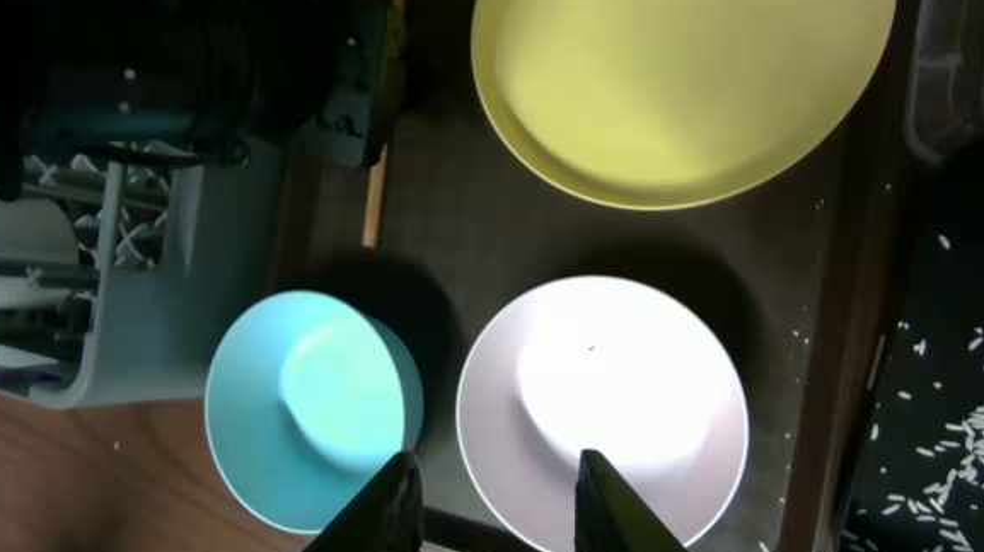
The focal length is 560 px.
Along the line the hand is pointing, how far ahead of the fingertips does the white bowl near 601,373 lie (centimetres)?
15.9 centimetres
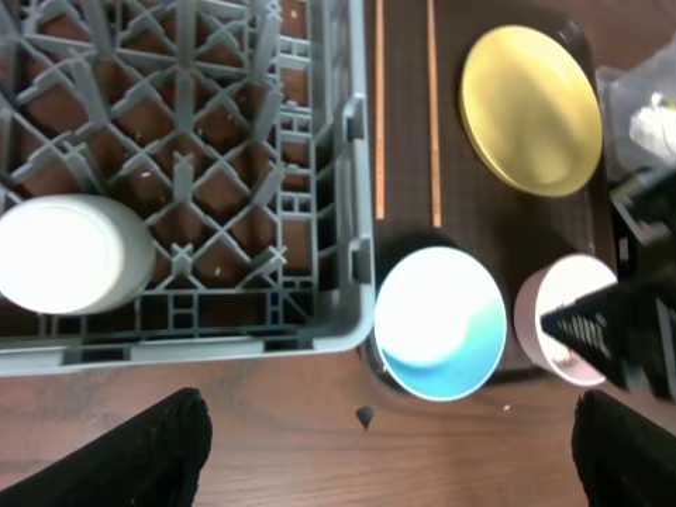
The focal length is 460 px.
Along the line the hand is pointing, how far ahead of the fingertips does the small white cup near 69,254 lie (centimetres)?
12.6 centimetres
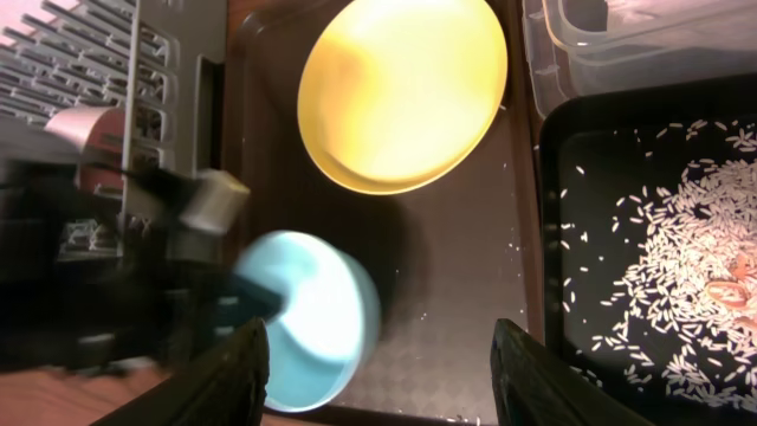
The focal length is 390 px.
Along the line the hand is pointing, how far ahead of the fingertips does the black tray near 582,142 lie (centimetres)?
18.6 centimetres
